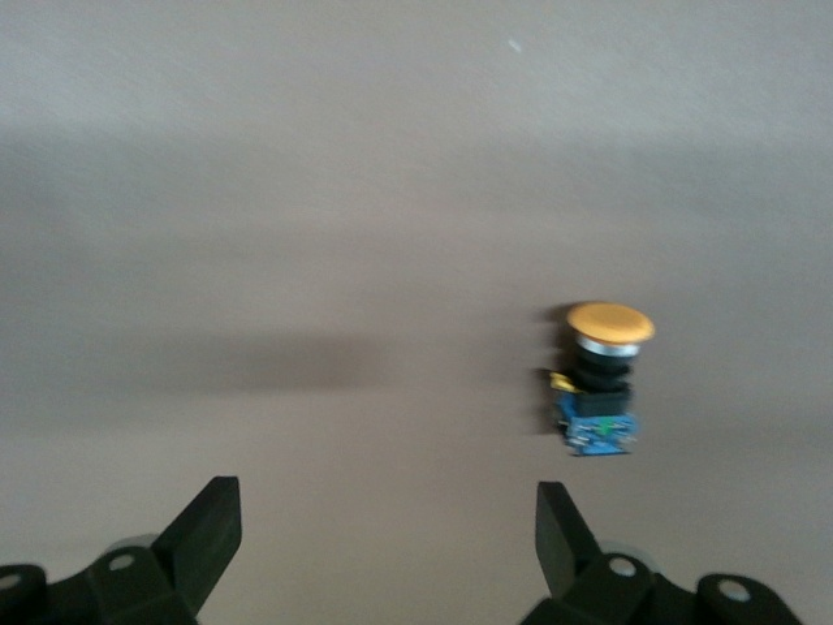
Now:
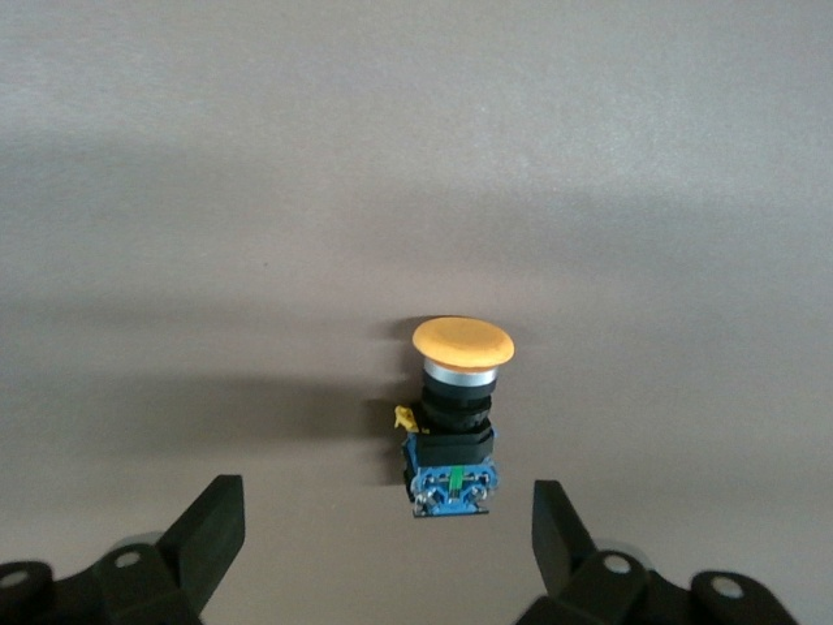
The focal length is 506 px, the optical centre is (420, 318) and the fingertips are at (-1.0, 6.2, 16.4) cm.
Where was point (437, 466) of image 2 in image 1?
[588, 417]
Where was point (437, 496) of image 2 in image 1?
[589, 440]
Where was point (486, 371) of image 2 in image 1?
[631, 345]
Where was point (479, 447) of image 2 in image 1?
[622, 402]
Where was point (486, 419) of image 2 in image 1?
[626, 382]
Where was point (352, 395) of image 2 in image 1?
[515, 364]
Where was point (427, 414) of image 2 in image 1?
[581, 378]
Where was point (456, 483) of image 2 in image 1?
[603, 430]
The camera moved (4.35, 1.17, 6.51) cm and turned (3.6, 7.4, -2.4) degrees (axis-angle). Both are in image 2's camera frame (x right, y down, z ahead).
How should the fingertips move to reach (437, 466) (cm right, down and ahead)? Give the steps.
Match in image 1: (588, 417)
Lens distortion: small
Without the rotation = (588, 417) rotated by (-3.6, -7.4, 2.4) degrees = (515, 452)
Disparity in x = 515 - 437 = 78 px
Pixels from centre = 515 - 420 = 95 px
Depth = (focal length · move right - pixels from centre · move ahead) / disparity = (506 · 4.35 - 95 · 6.51) / 78 = (2201.1 - 618.45) / 78 = 1582.65 / 78 = 20.3 cm
Right of the camera = (x - centre x) · depth / focal length = (437 - 420) · 20.3 / 506 = 0.7 cm
Down from the camera = (y - centre y) · depth / focal length = (466 - 318) · 20.3 / 506 = 5.9 cm
Offset = (right, down, depth) - fingertips = (0.7, 5.9, 20.3) - (-1.0, 6.2, 16.4) = (1.7, -0.3, 3.9) cm
Is that point where the fingertips would close? no
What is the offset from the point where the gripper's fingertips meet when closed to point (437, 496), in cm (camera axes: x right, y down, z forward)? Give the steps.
Match in image 1: (589, 440)
Lens distortion: small
Without the rotation = (589, 440) rotated by (-3.6, -7.4, 2.4) degrees = (515, 475)
Disparity in x = 515 - 437 = 78 px
Pixels from centre = 515 - 420 = 95 px
Depth = (focal length · move right - pixels from centre · move ahead) / disparity = (506 · 4.35 - 95 · 6.51) / 78 = (2201.1 - 618.45) / 78 = 1582.65 / 78 = 20.3 cm
Right of the camera = (x - centre x) · depth / focal length = (437 - 420) · 20.3 / 506 = 0.7 cm
Down from the camera = (y - centre y) · depth / focal length = (496 - 318) · 20.3 / 506 = 7.1 cm
Offset = (right, down, depth) - fingertips = (0.7, 7.1, 20.3) - (-1.0, 6.2, 16.4) = (1.7, 0.9, 3.9) cm
Is that point where the fingertips would close? no
